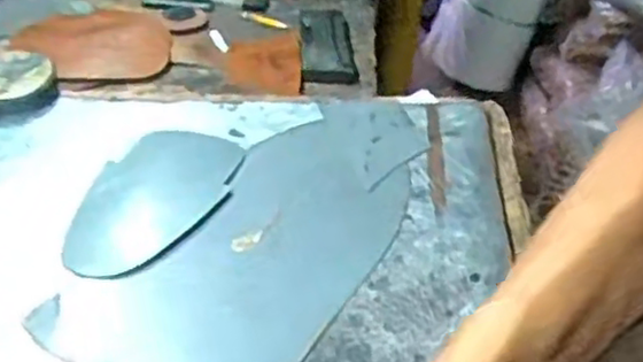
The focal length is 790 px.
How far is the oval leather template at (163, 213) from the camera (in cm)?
59.3
